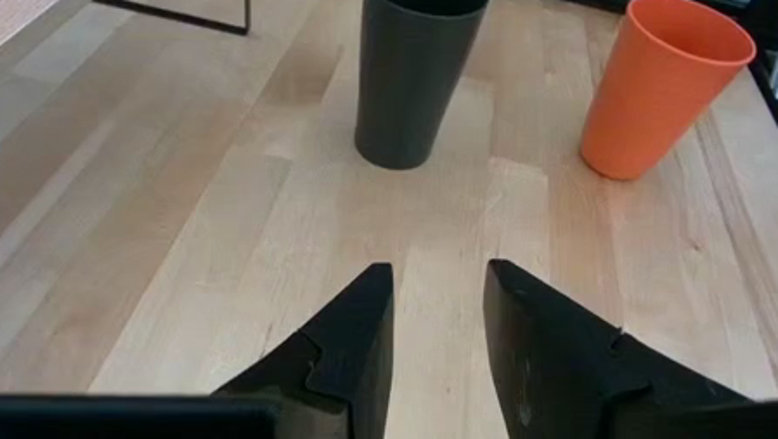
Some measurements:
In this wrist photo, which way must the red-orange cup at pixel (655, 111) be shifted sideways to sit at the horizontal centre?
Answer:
left
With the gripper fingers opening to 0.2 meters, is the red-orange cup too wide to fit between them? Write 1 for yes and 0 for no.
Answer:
0
